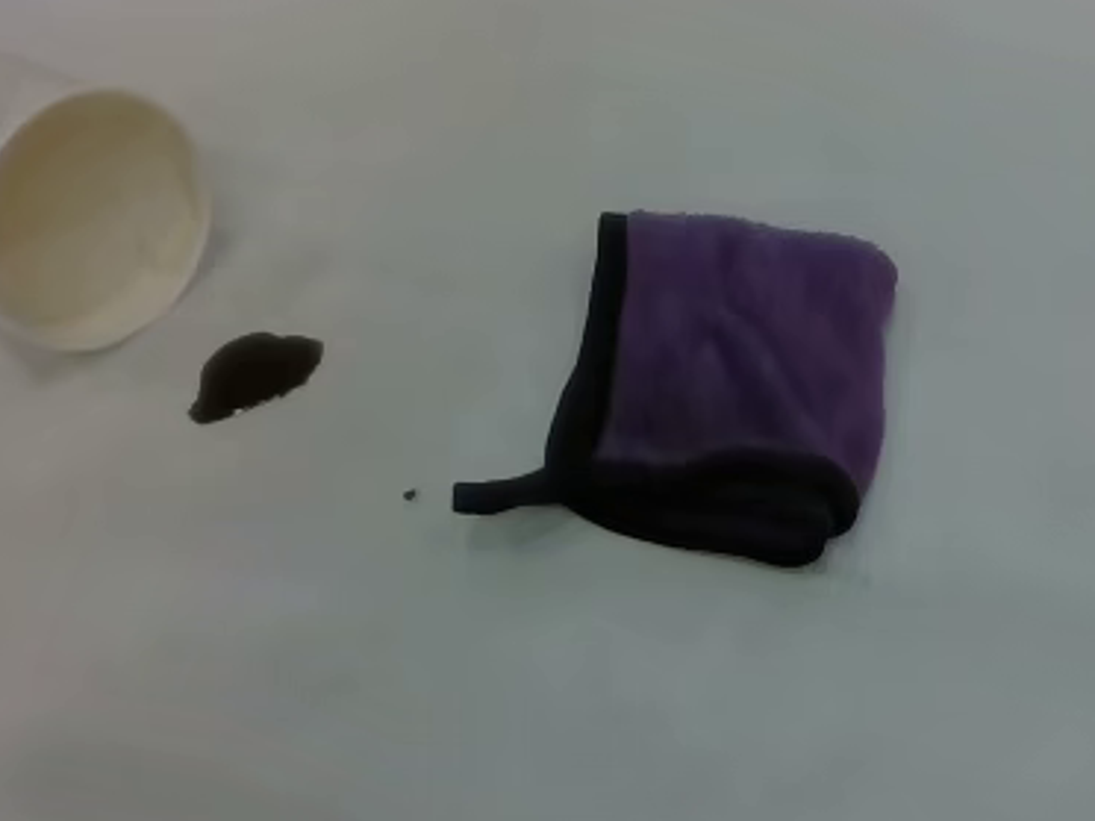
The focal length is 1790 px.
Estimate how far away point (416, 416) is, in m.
0.600
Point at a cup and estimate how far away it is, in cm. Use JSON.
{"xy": [51, 189], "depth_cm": 60.4}
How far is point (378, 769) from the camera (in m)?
0.533
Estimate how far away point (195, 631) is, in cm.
55.9
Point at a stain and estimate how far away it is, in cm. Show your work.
Location: (260, 366)
Edge pixels: (199, 391), (319, 343)
Size in pixels = √((319 - 199)² + (391 - 343)²) = 129 px
True size ≈ 4.3 cm
Distance = focal length × true size / size in pixels = 1790 × 4.3 / 129 = 59.7 cm
